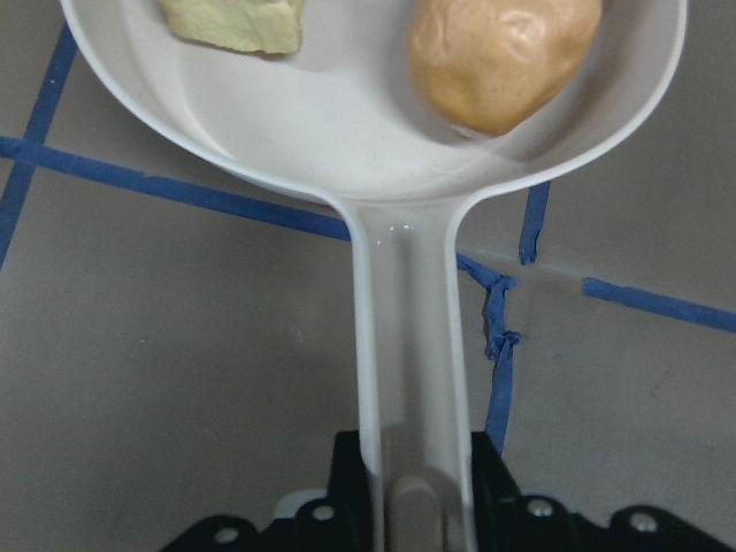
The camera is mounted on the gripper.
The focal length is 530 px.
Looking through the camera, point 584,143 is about 18cm away.
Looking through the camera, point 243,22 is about 21cm away.
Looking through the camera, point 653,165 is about 27cm away.
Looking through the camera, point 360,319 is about 14cm away.
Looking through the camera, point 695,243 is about 27cm away.
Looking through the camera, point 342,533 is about 11cm away.
